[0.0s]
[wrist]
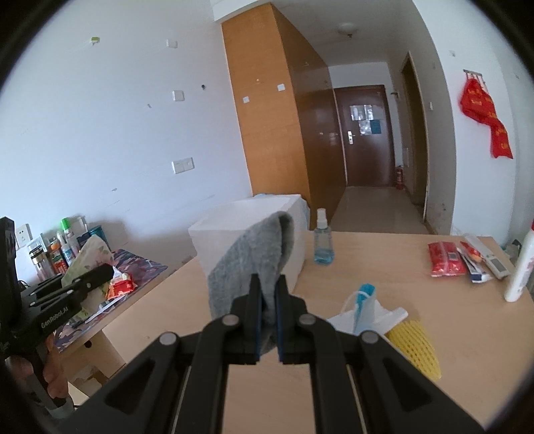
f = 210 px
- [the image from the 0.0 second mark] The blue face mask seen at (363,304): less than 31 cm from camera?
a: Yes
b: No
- a
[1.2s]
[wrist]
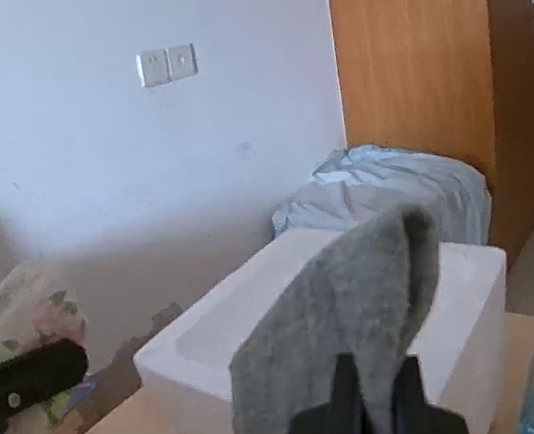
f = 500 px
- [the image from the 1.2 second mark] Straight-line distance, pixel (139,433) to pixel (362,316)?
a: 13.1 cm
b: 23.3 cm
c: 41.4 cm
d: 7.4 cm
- c
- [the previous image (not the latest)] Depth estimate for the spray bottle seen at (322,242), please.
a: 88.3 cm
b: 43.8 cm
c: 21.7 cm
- b
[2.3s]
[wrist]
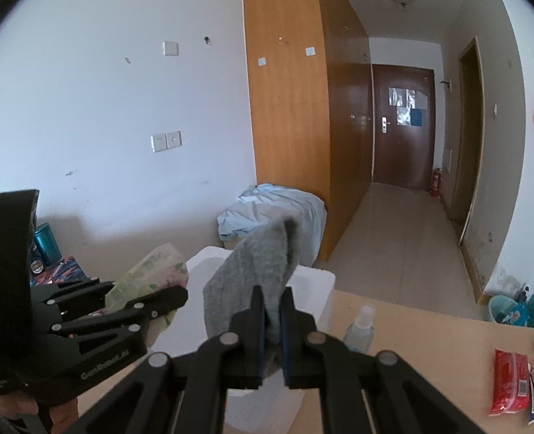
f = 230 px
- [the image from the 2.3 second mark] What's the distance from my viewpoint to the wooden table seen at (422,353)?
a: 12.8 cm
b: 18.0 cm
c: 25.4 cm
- c
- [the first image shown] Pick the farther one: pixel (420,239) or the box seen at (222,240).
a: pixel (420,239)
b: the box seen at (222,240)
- a
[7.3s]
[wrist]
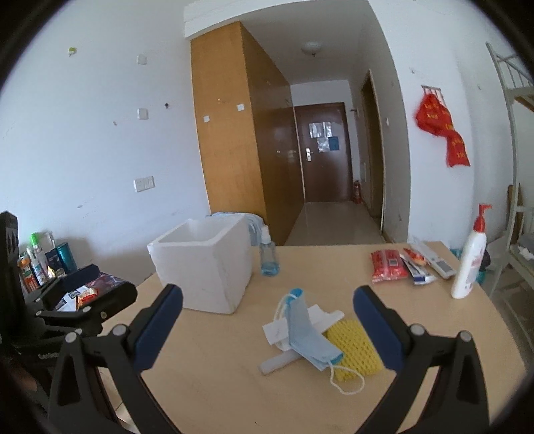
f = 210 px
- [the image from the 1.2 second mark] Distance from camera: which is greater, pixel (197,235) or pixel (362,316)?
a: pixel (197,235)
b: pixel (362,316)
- a
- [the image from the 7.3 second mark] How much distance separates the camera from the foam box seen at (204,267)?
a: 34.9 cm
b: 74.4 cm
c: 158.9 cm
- a
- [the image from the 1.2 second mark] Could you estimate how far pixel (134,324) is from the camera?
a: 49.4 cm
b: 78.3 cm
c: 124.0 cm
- c
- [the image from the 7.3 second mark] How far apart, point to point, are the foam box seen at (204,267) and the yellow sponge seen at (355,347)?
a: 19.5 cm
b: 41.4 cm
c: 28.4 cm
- c
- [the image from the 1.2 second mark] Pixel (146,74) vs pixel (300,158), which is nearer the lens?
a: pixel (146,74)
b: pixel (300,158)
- a
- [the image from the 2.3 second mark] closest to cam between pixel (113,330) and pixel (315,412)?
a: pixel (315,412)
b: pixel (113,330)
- b
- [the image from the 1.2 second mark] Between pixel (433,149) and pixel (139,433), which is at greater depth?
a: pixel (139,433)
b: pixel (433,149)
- b
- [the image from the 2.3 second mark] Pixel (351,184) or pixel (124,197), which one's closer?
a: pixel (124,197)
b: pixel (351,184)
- a
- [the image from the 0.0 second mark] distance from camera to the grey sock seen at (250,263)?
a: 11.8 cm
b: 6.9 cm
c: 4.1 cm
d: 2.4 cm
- a
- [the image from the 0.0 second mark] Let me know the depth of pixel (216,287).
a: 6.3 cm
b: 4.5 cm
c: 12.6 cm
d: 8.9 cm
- c
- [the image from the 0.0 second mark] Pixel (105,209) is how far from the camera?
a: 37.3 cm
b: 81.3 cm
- b
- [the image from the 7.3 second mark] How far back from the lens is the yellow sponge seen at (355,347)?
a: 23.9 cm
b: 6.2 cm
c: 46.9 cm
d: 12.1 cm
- a
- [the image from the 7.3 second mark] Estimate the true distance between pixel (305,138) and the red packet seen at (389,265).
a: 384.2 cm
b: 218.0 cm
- a
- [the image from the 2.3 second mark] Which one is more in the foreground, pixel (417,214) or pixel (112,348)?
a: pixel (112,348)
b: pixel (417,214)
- a
